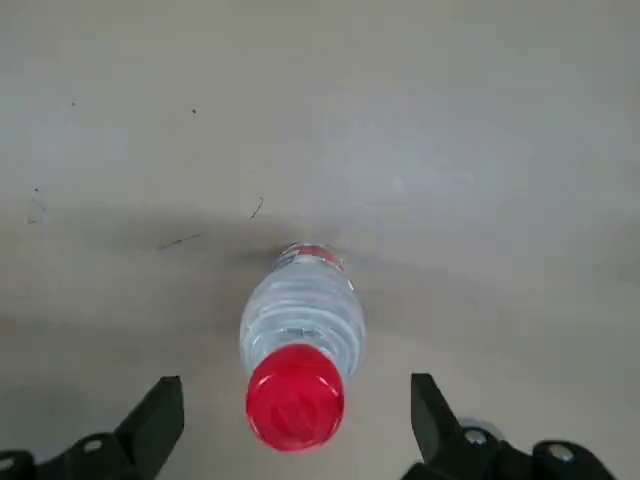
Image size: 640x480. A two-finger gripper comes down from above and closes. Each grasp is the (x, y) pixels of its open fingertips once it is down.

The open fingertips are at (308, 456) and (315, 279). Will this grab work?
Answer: Yes

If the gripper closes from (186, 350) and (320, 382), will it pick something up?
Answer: No

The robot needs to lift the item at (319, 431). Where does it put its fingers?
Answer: [[231, 359], [368, 380]]

